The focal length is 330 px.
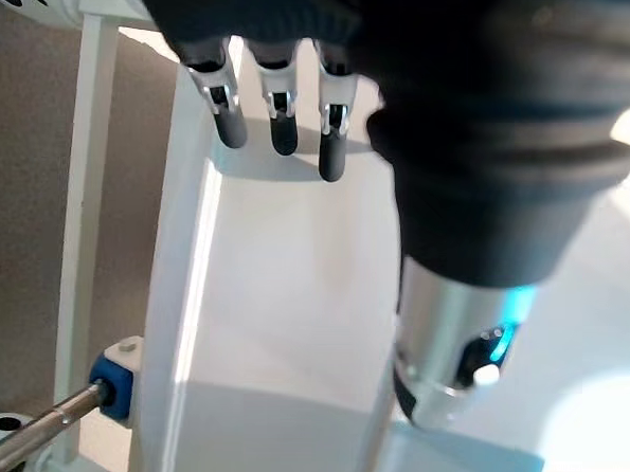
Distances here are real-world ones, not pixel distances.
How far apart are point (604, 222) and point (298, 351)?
0.150 meters

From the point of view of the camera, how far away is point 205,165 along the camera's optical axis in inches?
7.28

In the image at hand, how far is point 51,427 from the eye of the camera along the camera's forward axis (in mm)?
208

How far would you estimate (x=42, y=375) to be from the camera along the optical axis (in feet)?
1.494

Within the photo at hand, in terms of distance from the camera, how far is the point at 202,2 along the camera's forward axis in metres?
0.067

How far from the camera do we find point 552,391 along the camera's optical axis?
0.143m

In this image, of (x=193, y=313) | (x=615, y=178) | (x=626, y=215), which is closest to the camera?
(x=615, y=178)

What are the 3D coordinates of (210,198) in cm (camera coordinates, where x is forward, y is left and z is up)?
(18.4, 5.7, 2.0)

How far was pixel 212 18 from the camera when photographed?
0.230 feet

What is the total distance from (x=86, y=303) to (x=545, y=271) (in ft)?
1.449

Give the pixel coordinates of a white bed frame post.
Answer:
[84, 167]

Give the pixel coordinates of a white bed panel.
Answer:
(289,306)

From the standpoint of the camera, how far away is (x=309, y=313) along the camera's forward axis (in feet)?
0.560

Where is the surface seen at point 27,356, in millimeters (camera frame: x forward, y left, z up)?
(435, 384, -161)

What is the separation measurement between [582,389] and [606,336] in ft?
0.086

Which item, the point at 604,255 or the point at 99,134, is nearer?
the point at 604,255

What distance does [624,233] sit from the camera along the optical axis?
0.136 metres

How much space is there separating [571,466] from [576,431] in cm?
1.7

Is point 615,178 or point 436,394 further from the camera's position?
point 436,394
